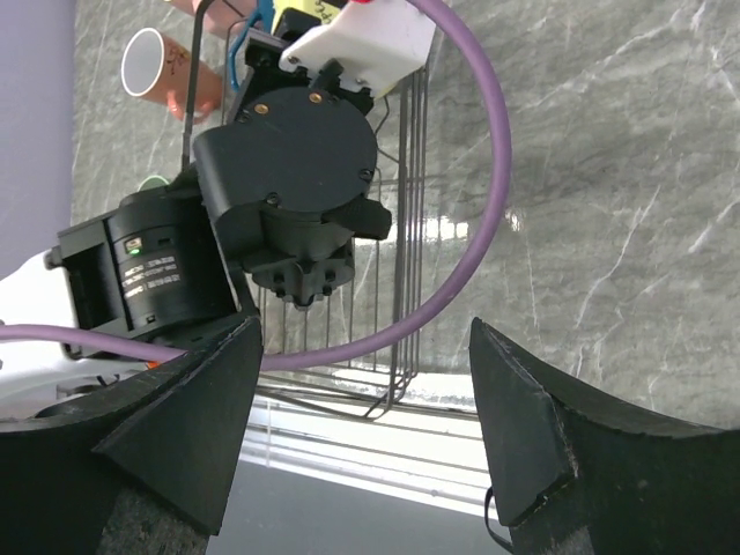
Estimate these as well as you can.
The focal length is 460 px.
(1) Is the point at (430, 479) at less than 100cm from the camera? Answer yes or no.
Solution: yes
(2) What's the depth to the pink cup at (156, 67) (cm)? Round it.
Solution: 57
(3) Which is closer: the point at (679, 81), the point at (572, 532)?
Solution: point at (572, 532)
